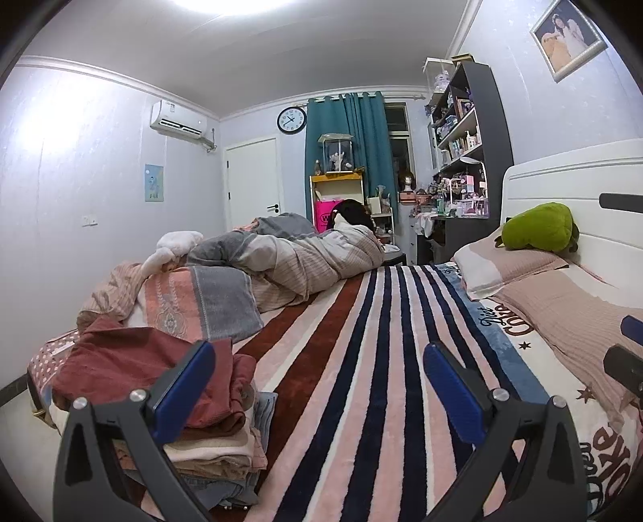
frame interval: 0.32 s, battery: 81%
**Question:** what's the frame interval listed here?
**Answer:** 0.32 s

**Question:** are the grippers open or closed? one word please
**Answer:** open

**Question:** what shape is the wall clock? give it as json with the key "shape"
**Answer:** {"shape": "round"}

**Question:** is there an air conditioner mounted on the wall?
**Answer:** yes, there's a white one high up on the left wall.

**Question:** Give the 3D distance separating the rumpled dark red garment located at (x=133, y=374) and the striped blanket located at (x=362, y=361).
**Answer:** 0.45 m

